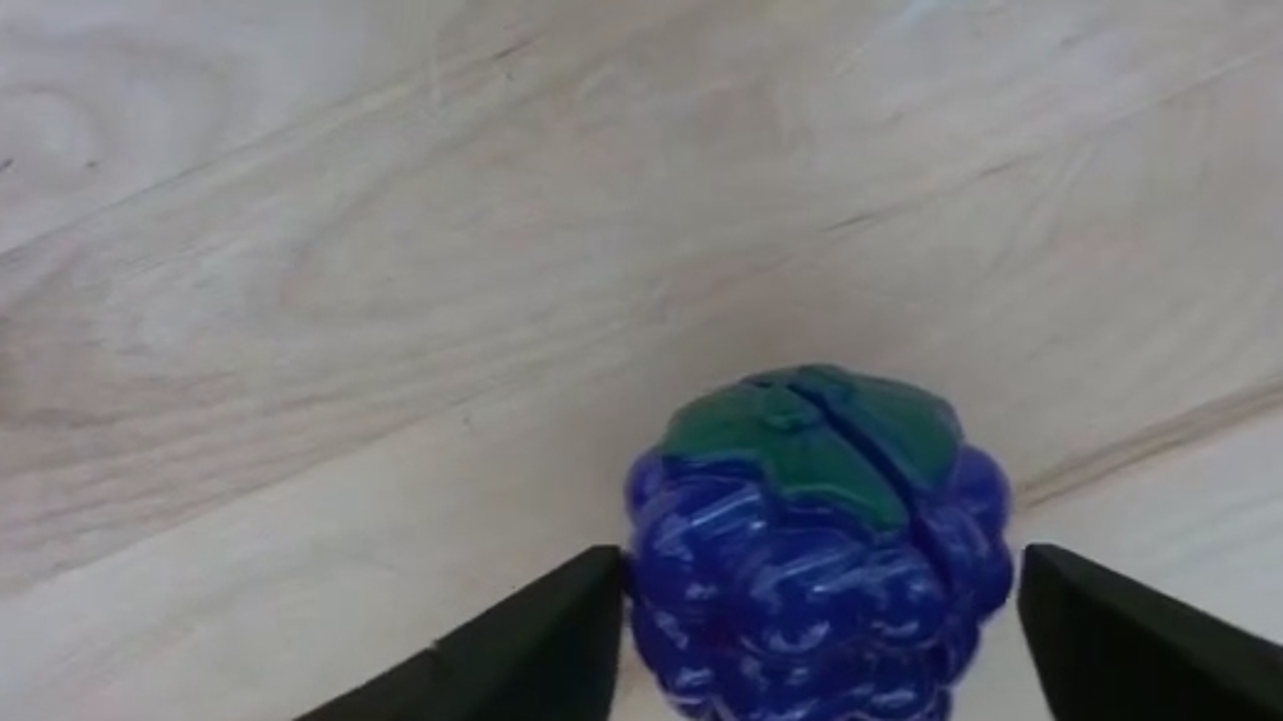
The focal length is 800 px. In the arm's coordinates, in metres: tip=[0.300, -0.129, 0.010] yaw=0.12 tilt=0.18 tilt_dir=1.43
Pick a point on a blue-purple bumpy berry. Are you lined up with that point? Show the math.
Blue-purple bumpy berry: at (820, 616)
Spot straight below the gripper: (830, 586)
Gap right in the image ≈ -0.005 m
Gap up in the image ≈ 0.007 m (as if seen from straight overhead; perspective puts the point's pixel below the landing spot)
Image right, in the arm's axes = (cos(yaw), sin(yaw)) = (cos(0.12), sin(0.12)) = (0.993, 0.120)
Image up, in the arm's axes = (-sin(yaw), cos(yaw)) = (-0.120, 0.993)
Move = gap right × image right + gap up × image up = -0.005 × (0.993, 0.120) + 0.007 × (-0.120, 0.993) = (-0.006, 0.006) m
Target = tip + move = (0.300, -0.129) + (-0.006, 0.006) = (0.294, -0.123) m
Length of the move = √((-0.006)² + 0.006²) = 0.008 m
Lined up (within 0.02 m)? 0.008 < 0.02, so yes
